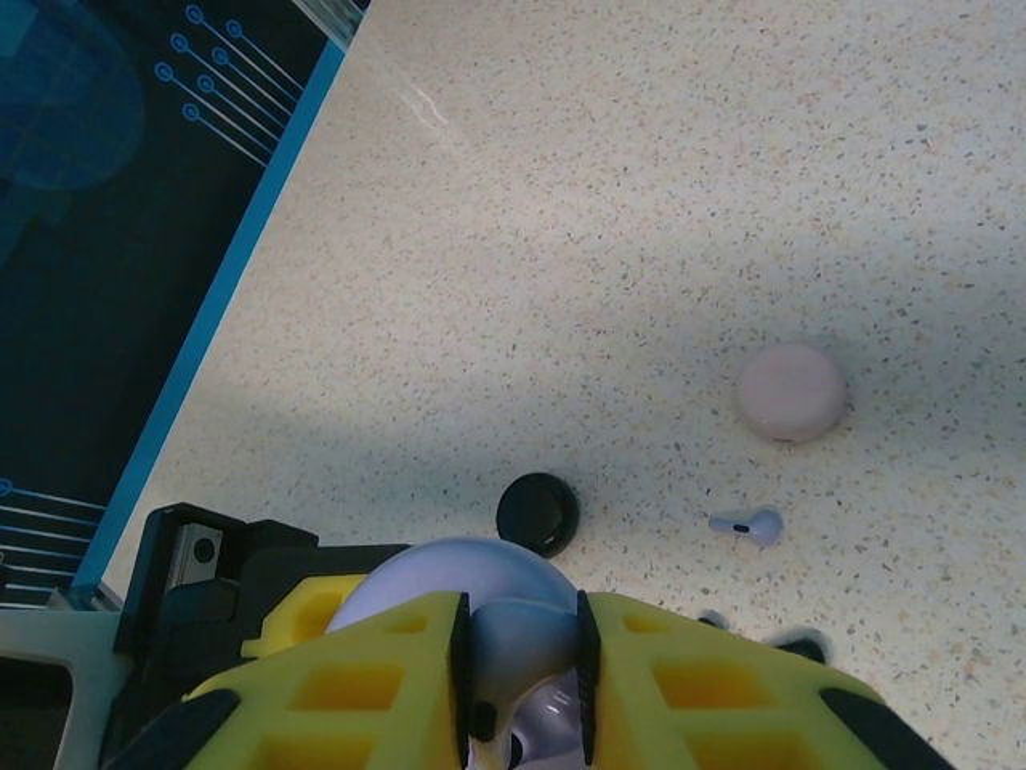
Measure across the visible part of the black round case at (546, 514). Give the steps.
True span ≈ 4.7 cm
Edge pixels: (502, 495), (576, 528)
Span in the image = √((576 - 502)² + (528 - 495)²) = 81 px
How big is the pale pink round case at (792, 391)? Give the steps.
True span ≈ 4.8 cm
Edge pixels: (792, 342), (792, 441)
Span in the image = 441 - 342 = 99 px
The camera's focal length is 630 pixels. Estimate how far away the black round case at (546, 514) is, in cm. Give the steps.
Distance = focal length · true span / span in the image = 630 · 4.7 / 81 = 36.6 cm
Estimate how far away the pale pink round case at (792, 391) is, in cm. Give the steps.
Distance = focal length · true span / span in the image = 630 · 4.8 / 99 = 30.5 cm
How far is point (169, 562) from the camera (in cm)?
15.0
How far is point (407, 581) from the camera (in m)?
0.10
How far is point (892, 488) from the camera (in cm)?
27.2
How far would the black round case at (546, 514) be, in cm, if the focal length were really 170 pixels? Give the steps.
Distance = focal length · true span / span in the image = 170 · 4.7 / 81 = 9.9 cm
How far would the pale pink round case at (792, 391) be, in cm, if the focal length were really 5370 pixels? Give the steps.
Distance = focal length · true span / span in the image = 5370 · 4.8 / 99 = 260.4 cm
